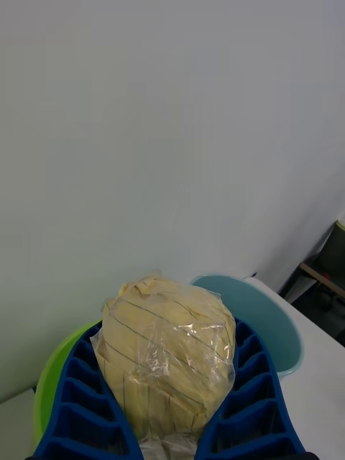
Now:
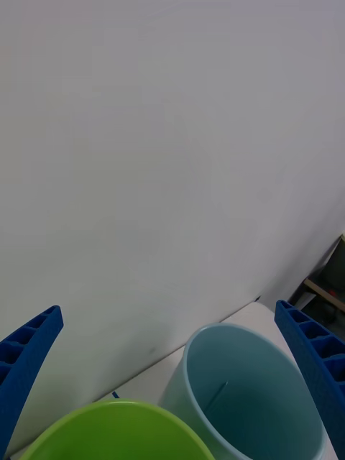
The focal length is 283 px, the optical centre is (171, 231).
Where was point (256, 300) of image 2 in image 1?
[253, 276]
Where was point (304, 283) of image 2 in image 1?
[300, 267]
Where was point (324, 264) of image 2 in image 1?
[319, 250]
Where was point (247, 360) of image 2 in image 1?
[241, 307]
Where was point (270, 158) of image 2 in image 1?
[262, 132]
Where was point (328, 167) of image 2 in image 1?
[317, 147]
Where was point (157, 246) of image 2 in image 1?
[164, 202]
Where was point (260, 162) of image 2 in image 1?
[253, 134]
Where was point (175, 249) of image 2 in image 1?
[179, 208]
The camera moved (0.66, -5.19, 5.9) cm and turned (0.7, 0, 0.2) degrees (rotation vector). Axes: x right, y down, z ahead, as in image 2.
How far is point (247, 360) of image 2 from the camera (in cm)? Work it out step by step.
Same point in image 1: (241, 307)
Lens distortion: small
Corrected for the turn = (241, 307) rotated by (-0.7, 0, -0.2) degrees = (242, 310)
Shift in y = 310 - 360 = -50 px
Pixels from centre = 310 - 231 = 79 px
Depth = (focal length × move down - pixels from centre × move ahead) / shift = (283 × (-5.19) - 79 × 5.9) / (-50) = (-1468.77 - 466.1) / (-50) = -1934.87 / (-50) = 38.7 cm
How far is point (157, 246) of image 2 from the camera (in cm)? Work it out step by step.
Same point in image 1: (164, 202)
Lens distortion: small
Corrected for the turn = (164, 202) rotated by (-0.7, 0, -0.2) degrees = (164, 206)
Shift in y = 206 - 246 = -40 px
Pixels from centre = 206 - 231 = -25 px
Depth = (focal length × move down - pixels from centre × move ahead) / shift = (283 × (-5.19) - (-25) × 5.9) / (-40) = (-1468.77 - (-147.5)) / (-40) = -1321.27 / (-40) = 33.0 cm
